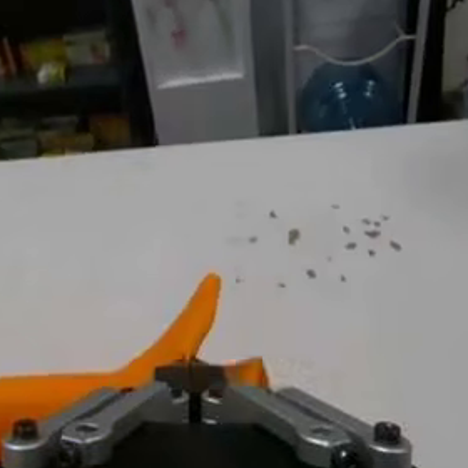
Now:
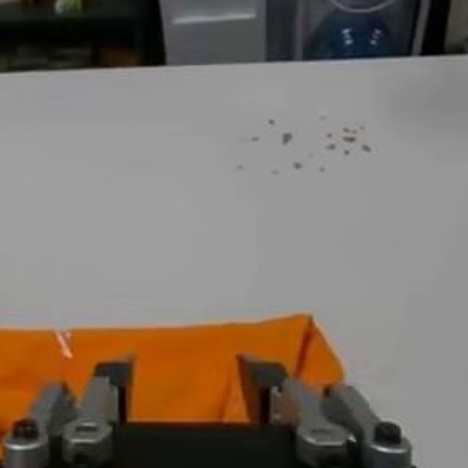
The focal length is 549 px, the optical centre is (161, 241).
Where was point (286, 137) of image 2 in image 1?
[293, 235]
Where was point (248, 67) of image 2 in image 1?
[245, 144]
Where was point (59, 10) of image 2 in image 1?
[42, 81]
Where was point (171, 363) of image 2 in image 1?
out of view
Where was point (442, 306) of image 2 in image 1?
out of view
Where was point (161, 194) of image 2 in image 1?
[139, 322]
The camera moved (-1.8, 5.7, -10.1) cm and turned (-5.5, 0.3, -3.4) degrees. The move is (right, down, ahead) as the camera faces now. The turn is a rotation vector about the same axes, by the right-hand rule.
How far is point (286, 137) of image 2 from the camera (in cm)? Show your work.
Same point in image 1: (293, 235)
Lens distortion: small
Corrected for the turn = (293, 235) rotated by (5.5, -0.3, 3.4) degrees = (292, 190)
Shift in y = 190 - 137 = 53 px
Pixels from centre = 190 - 241 = -51 px
Depth = (focal length × move down - pixels from centre × move ahead) / shift = (549 × 5.7 - (-51) × (-10.1)) / 53 = (3129.3 - 515.1) / 53 = 2614.2 / 53 = 49.3 cm
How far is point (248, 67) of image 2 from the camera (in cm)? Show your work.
Same point in image 1: (245, 144)
Lens distortion: small
Corrected for the turn = (245, 144) rotated by (5.5, -0.3, 3.4) degrees = (251, 94)
Shift in y = 94 - 67 = 27 px
Pixels from centre = 94 - 241 = -147 px
Depth = (focal length × move down - pixels from centre × move ahead) / shift = (549 × 5.7 - (-147) × (-10.1)) / 27 = (3129.3 - 1484.7) / 27 = 1644.6 / 27 = 60.9 cm
